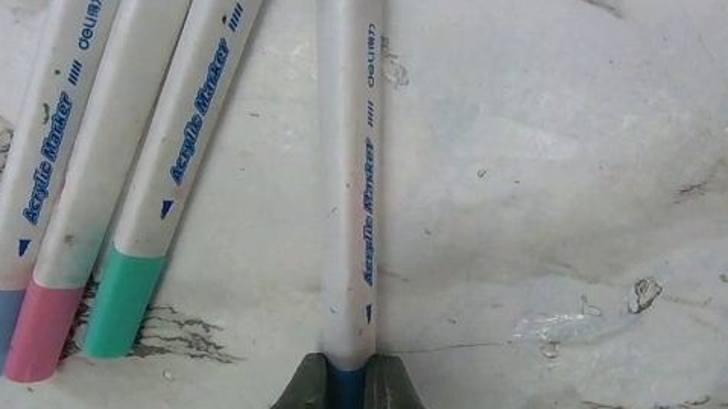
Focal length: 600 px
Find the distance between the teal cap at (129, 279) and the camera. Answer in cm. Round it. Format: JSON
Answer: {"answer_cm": 14}
